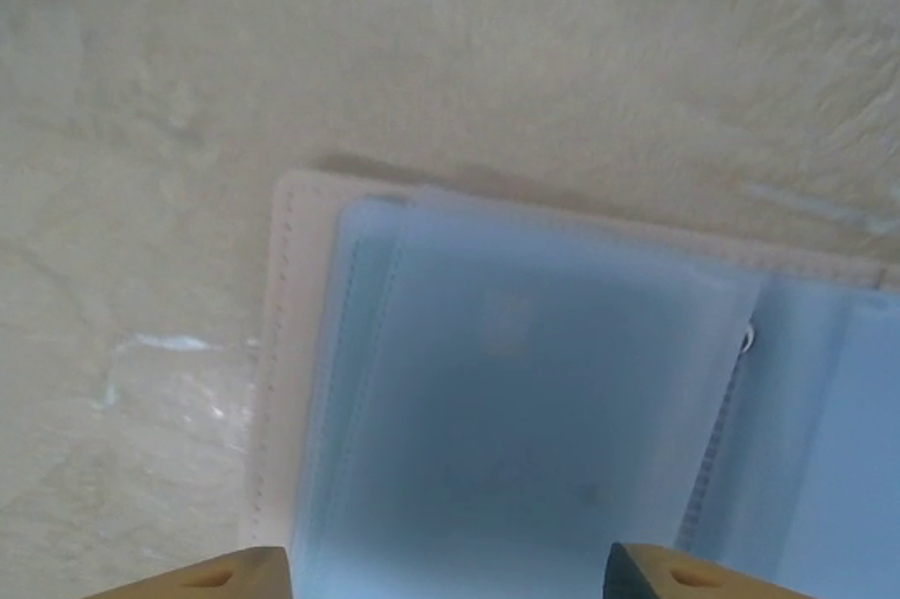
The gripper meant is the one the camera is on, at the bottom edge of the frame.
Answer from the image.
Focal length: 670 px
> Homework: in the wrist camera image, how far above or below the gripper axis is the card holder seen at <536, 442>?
up by 0.3 cm
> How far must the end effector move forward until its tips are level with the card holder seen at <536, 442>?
approximately 2.8 cm
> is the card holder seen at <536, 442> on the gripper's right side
yes
